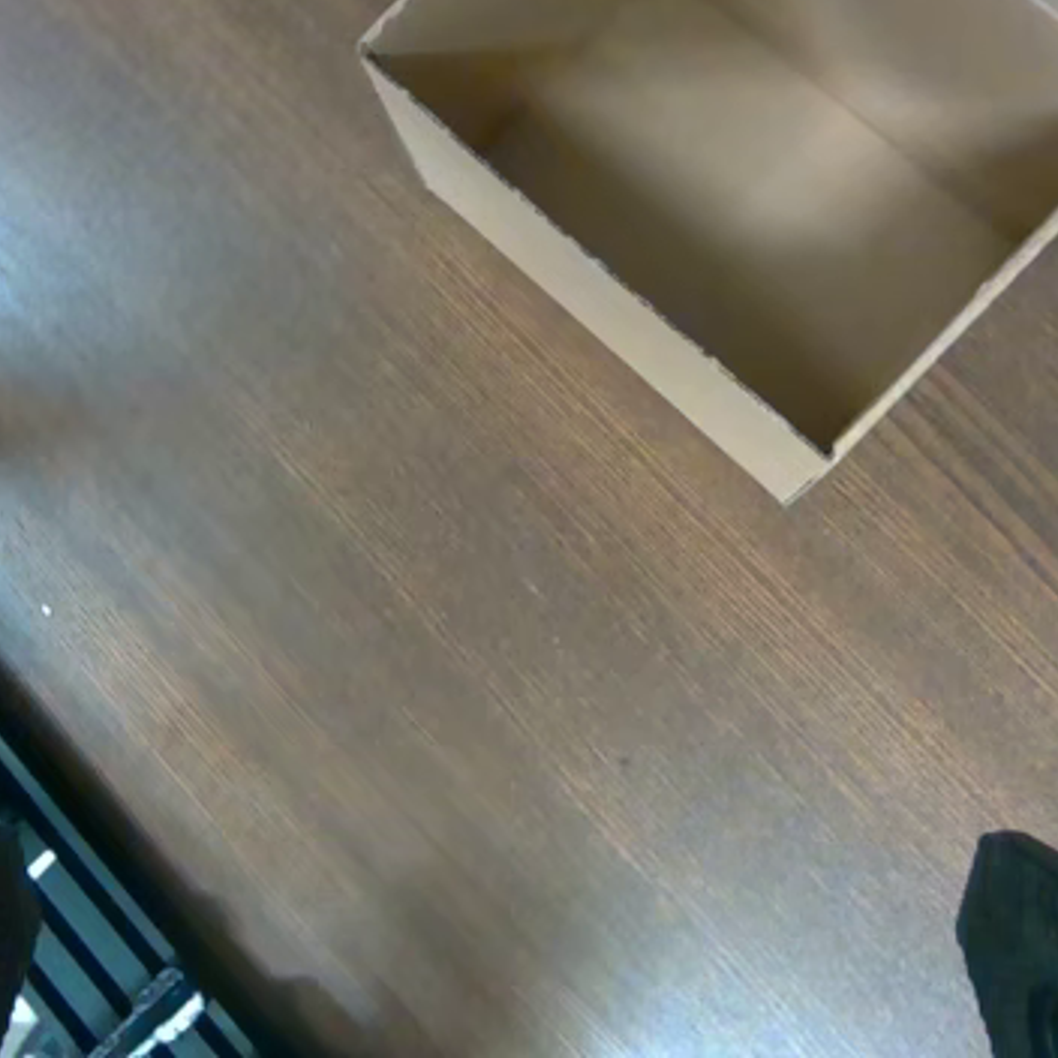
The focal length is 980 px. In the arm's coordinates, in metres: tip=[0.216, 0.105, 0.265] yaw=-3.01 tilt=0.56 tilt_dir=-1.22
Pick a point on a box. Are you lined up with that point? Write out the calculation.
Box: pixel (773, 160)
Where the gripper would land: (601, 691)
Error right in the image ≈ 0.068 m
Error up in the image ≈ 0.205 m
Image right, in the arm's axes = (cos(yaw), sin(yaw)) = (cos(-3.01), sin(-3.01)) = (-0.991, -0.131)
Image up, in the arm's axes = (-sin(yaw), cos(yaw)) = (0.131, -0.991)
Move = error right · image right + error up · image up = 0.068 · (-0.991, -0.131) + 0.205 · (0.131, -0.991) = (-0.041, -0.212) m
Target = tip + move = (0.216, 0.105) + (-0.041, -0.212) = (0.175, -0.107) m
Distance to move = √((-0.041)² + (-0.212)²) = 0.216 m
Lined up (within 0.02 m)? 0.216 ≥ 0.02, so no
